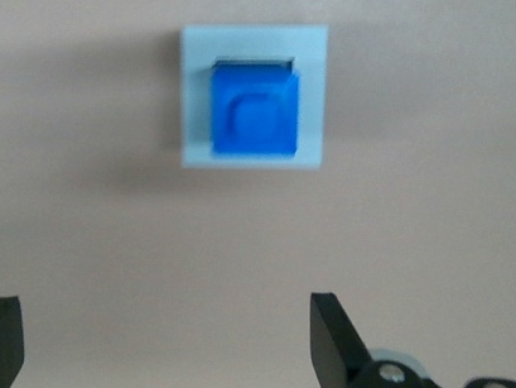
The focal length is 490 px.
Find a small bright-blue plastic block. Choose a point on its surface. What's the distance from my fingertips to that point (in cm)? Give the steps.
Where the fingertips would meet: pixel (170, 290), depth: about 15.5 cm
Small bright-blue plastic block: pixel (255, 94), depth: about 26.7 cm
Forward = object depth - fingertip depth = 26.7 - 15.5 = 11.2 cm
Right of the fingertips: about 3.9 cm
Down from the fingertips: about -6.9 cm
Total distance = sqrt(forward^2 + right^2 + down^2) = sqrt(11.2^2 + 3.9^2 + (-6.9)^2) = 13.7 cm
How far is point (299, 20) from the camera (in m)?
0.38
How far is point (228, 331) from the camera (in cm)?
42.5
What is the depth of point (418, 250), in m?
0.40
